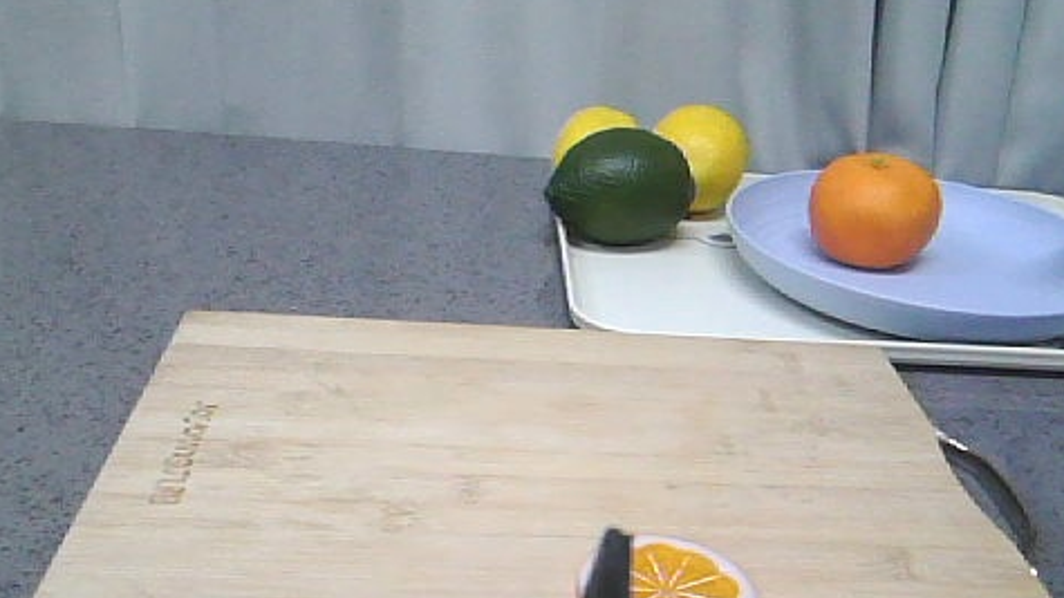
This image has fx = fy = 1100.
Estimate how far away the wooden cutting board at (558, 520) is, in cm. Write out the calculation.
Actual span ≈ 32.4 cm
Edges: (78, 517), (992, 524)
Apparent span = √((992 − 78)² + (524 − 517)²) = 914 px
Depth = focal length × actual span ÷ apparent span = 1100 × 32.4 ÷ 914 = 39.0 cm
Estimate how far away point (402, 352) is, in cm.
48.6
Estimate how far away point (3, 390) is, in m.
0.463
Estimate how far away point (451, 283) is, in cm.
60.1
